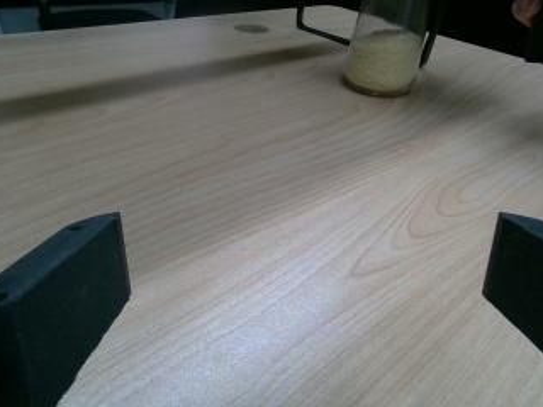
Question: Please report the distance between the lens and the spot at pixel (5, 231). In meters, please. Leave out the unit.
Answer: 0.236

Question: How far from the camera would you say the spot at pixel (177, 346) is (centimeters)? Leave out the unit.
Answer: 18.5

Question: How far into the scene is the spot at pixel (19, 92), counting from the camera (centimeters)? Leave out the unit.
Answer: 40.0

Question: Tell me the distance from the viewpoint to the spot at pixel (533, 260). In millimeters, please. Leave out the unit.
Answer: 80

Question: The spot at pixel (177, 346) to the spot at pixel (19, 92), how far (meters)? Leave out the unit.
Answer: 0.370

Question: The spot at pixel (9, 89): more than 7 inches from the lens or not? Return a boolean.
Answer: true

